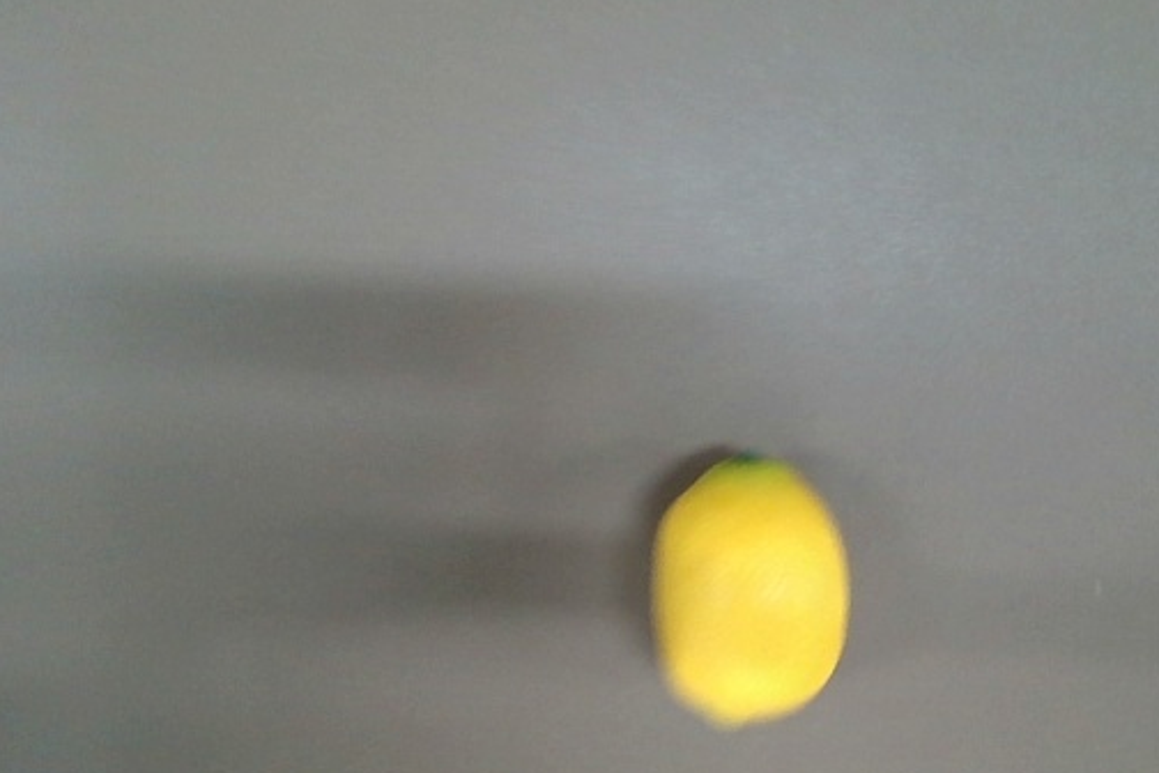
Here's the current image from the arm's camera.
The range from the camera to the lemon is 0.26 m.
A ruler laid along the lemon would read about 0.08 m.
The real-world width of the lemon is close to 0.06 m.
